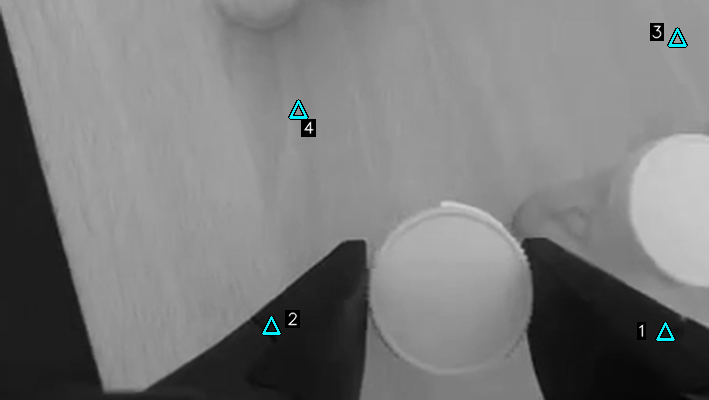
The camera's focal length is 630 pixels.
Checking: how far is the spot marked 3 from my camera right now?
~17.7 cm
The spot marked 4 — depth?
~16.5 cm
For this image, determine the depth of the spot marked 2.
~7.3 cm
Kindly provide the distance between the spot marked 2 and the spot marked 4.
~10.0 cm
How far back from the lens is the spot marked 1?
~7.0 cm
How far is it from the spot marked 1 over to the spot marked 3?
~13.8 cm
